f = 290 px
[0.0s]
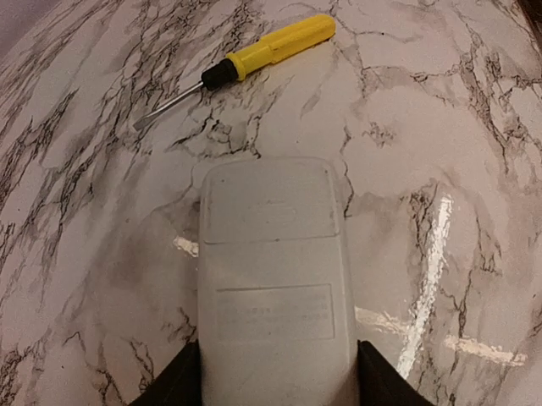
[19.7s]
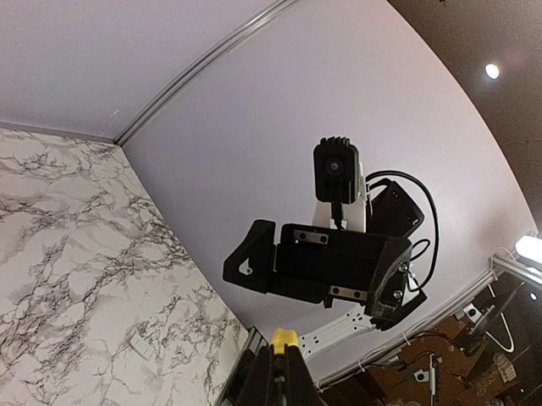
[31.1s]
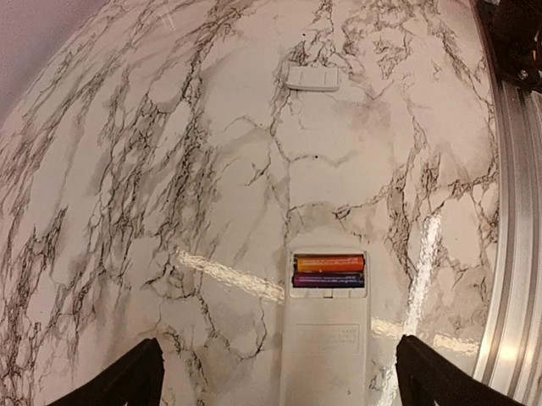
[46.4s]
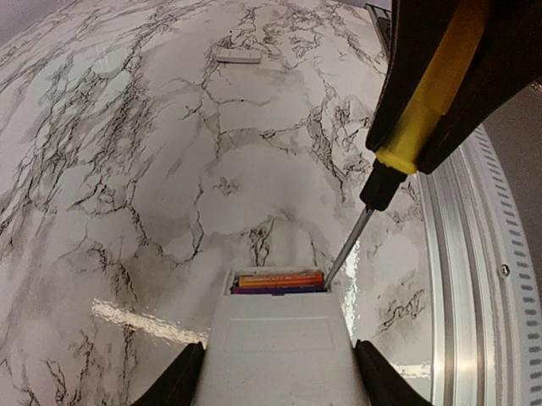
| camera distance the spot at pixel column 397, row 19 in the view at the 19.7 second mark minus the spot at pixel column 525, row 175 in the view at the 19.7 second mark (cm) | -107 |
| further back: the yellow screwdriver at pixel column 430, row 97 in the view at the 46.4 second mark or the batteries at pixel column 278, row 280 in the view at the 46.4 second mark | batteries |
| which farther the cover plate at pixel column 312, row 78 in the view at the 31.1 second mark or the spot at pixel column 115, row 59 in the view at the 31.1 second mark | spot at pixel column 115, row 59 in the view at the 31.1 second mark |
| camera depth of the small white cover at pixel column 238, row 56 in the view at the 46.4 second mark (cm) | 28 |
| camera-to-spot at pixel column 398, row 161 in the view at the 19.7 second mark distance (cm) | 72 |
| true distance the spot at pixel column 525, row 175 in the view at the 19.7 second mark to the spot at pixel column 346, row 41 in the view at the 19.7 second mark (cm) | 215 |
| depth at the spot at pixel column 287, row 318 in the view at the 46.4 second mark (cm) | 10 |
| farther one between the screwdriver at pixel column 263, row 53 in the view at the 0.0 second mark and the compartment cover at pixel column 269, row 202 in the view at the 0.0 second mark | screwdriver |
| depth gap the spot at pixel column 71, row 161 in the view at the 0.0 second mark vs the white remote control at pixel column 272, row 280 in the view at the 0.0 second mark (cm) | 7 |
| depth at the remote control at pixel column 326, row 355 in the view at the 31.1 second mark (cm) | 16 |
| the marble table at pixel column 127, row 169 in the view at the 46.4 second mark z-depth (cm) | 19 |
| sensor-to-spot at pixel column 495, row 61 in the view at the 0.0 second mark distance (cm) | 16 |
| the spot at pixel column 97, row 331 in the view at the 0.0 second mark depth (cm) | 12 |
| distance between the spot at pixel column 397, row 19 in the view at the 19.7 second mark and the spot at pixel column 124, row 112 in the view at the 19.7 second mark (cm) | 87 |
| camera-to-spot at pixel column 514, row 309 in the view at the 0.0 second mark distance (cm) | 10 |
